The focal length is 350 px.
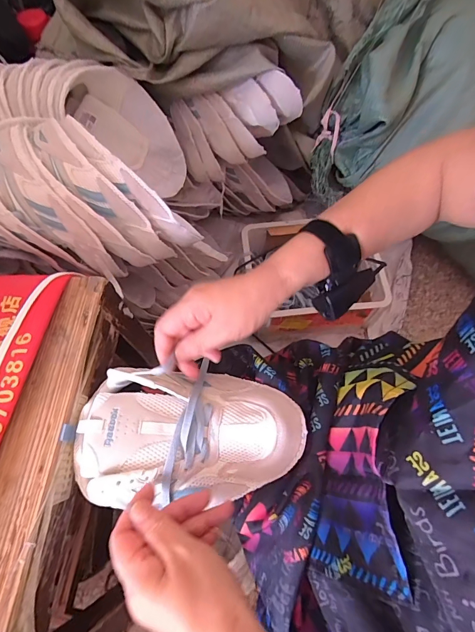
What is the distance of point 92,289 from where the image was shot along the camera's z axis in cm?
41.3

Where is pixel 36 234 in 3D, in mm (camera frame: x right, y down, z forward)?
(-261, -105, 456)

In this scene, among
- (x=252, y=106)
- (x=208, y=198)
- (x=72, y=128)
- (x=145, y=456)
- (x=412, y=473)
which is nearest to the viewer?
(x=412, y=473)

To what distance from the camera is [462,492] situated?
20.4cm

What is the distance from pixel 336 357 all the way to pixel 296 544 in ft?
0.626

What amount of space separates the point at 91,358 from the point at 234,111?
512 mm

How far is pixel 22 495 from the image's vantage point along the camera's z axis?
32.4 cm

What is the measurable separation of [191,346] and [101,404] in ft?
0.343

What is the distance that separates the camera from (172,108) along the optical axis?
0.669 m

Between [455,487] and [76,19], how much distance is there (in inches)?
26.84

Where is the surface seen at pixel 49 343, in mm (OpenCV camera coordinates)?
(-206, 31, 385)

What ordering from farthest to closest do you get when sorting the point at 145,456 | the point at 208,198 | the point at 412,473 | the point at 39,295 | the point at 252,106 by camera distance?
the point at 208,198
the point at 252,106
the point at 39,295
the point at 145,456
the point at 412,473

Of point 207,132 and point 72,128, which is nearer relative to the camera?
point 72,128

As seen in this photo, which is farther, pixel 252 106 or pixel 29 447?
pixel 252 106

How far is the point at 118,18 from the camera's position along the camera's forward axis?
0.526 meters

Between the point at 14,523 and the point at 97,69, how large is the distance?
0.607 metres

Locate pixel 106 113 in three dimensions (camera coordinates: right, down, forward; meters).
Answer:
(-0.223, -0.347, 0.601)

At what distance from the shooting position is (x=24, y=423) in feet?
1.152

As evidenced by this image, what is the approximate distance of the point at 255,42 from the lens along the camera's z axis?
58.6 centimetres

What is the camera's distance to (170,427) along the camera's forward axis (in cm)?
33.4

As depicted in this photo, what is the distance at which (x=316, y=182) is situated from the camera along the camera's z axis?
31.69 inches

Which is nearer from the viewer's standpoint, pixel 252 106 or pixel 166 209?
pixel 166 209

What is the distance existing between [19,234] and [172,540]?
415mm
